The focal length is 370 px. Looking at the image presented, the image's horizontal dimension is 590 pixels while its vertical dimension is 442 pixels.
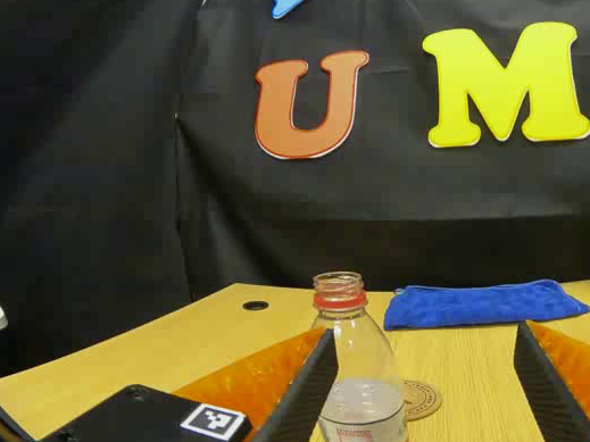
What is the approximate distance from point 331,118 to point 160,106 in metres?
0.502

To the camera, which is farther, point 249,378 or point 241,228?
point 241,228

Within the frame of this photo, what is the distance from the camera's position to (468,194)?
615 millimetres

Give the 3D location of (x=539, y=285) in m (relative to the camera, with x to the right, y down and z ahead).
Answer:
(0.423, 0.149, 0.529)

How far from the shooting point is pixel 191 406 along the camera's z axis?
0.292 ft

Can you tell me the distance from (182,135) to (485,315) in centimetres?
89.1

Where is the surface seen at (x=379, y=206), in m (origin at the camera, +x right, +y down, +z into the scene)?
(0.169, -0.033, 0.710)

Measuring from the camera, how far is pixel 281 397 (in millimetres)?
105

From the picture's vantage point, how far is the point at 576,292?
49.8cm

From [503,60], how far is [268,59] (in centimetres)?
59.4

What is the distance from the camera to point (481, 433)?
0.256 meters

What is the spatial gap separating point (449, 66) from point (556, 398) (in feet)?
2.371

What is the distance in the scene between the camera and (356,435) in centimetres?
18.6

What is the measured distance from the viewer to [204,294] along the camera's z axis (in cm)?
100.7

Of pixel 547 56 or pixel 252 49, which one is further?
pixel 252 49

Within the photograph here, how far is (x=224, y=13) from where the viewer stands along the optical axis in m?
0.943

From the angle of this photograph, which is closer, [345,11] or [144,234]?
[345,11]

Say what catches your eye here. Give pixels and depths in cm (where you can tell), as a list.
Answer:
- water bottle [364,402]
- round coaster [421,399]: 34.0 cm
- folded blue cloth [487,302]: 52.9 cm
